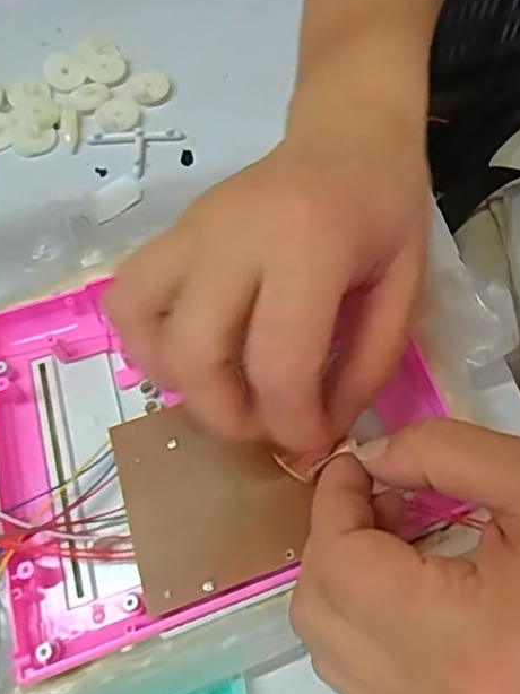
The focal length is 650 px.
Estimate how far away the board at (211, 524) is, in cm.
23.4
